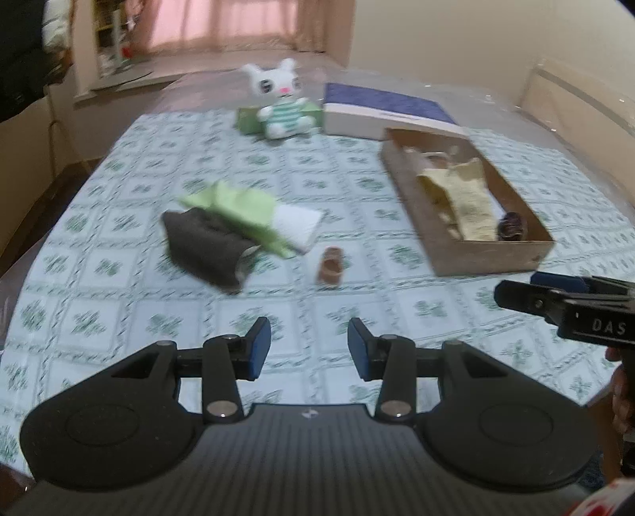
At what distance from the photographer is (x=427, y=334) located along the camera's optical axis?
0.305m

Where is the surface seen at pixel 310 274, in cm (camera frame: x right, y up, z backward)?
(0.2, -2.7, -35.2)

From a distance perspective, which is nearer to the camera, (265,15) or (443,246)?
(443,246)

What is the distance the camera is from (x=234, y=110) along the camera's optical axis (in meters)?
0.707

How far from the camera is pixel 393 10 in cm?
103.9

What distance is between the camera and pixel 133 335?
26.7cm

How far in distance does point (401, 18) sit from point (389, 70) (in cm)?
30.4

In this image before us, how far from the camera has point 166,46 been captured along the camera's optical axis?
5.072ft

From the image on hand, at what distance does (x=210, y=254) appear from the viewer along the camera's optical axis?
0.297 meters

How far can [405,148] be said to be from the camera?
57.9cm

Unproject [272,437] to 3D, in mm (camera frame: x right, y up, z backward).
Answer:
(-8, -38, -52)

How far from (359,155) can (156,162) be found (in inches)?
16.12

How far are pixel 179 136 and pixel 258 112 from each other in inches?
7.38

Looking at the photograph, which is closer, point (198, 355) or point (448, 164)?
point (198, 355)

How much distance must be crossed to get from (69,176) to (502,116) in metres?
2.363

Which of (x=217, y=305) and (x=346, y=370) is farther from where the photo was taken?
(x=217, y=305)

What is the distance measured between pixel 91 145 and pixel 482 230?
183.9 cm

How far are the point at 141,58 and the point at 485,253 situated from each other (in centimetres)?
233.9

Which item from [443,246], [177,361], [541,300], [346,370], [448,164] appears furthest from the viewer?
[448,164]

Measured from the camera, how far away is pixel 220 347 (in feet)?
0.301

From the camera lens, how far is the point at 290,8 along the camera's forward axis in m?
1.508

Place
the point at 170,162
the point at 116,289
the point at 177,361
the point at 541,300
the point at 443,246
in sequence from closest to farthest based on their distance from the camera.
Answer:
the point at 177,361
the point at 541,300
the point at 116,289
the point at 443,246
the point at 170,162

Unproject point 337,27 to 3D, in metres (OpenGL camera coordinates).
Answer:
(0.160, 1.283, -1.333)
